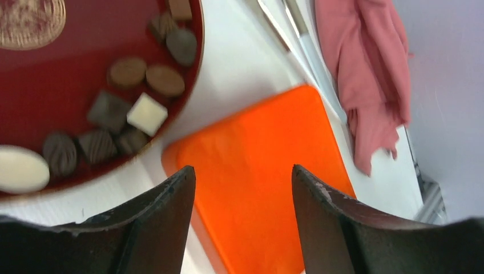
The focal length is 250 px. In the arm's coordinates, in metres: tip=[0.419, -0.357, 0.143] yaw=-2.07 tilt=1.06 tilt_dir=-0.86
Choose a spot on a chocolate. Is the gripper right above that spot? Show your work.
Chocolate: at (59, 150)
Going straight down, the gripper lands at: (200, 165)
Error right in the image ≈ -0.100 m
Error up in the image ≈ 0.013 m
Image right, in the arm's axes = (cos(yaw), sin(yaw)) = (cos(-2.07), sin(-2.07)) = (-0.479, -0.878)
Image up, in the arm's axes = (-sin(yaw), cos(yaw)) = (0.878, -0.479)
Move = error right · image right + error up · image up = -0.100 · (-0.479, -0.878) + 0.013 · (0.878, -0.479) = (0.059, 0.082) m
Target = tip + move = (0.419, -0.357) + (0.059, 0.082) = (0.478, -0.275) m
Length of the move = √(0.059² + 0.082²) = 0.101 m
Lined up (within 0.02 m)? 0.101 ≥ 0.02, so no
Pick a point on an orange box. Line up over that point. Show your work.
Orange box: at (242, 153)
Going straight down, the gripper lands at: (200, 165)
Error right in the image ≈ 0.041 m
Error up in the image ≈ 0.010 m
Image right, in the arm's axes = (cos(yaw), sin(yaw)) = (cos(-2.07), sin(-2.07)) = (-0.479, -0.878)
Image up, in the arm's axes = (-sin(yaw), cos(yaw)) = (0.878, -0.479)
Move = error right · image right + error up · image up = 0.041 · (-0.479, -0.878) + 0.010 · (0.878, -0.479) = (-0.011, -0.041) m
Target = tip + move = (0.419, -0.357) + (-0.011, -0.041) = (0.408, -0.398) m
Length of the move = √((-0.011)² + (-0.041)²) = 0.042 m
Lined up to begin with (within 0.02 m)? 0.042 ≥ 0.02, so no
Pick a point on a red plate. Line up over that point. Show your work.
Red plate: at (57, 57)
Going straight down, the gripper lands at: (200, 165)
Error right in the image ≈ -0.105 m
Error up in the image ≈ 0.090 m
Image right, in the arm's axes = (cos(yaw), sin(yaw)) = (cos(-2.07), sin(-2.07)) = (-0.479, -0.878)
Image up, in the arm's axes = (-sin(yaw), cos(yaw)) = (0.878, -0.479)
Move = error right · image right + error up · image up = -0.105 · (-0.479, -0.878) + 0.090 · (0.878, -0.479) = (0.129, 0.049) m
Target = tip + move = (0.419, -0.357) + (0.129, 0.049) = (0.548, -0.308) m
Length of the move = √(0.129² + 0.049²) = 0.138 m
Lined up to begin with (within 0.02 m)? 0.138 ≥ 0.02, so no
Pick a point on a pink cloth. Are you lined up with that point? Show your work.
Pink cloth: at (362, 34)
Going straight down, the gripper lands at: (200, 165)
Error right in the image ≈ 0.251 m
Error up in the image ≈ 0.185 m
Image right, in the arm's axes = (cos(yaw), sin(yaw)) = (cos(-2.07), sin(-2.07)) = (-0.479, -0.878)
Image up, in the arm's axes = (-sin(yaw), cos(yaw)) = (0.878, -0.479)
Move = error right · image right + error up · image up = 0.251 · (-0.479, -0.878) + 0.185 · (0.878, -0.479) = (0.042, -0.309) m
Target = tip + move = (0.419, -0.357) + (0.042, -0.309) = (0.461, -0.666) m
Length of the move = √(0.042² + (-0.309)²) = 0.312 m
Lined up (within 0.02 m)? 0.312 ≥ 0.02, so no
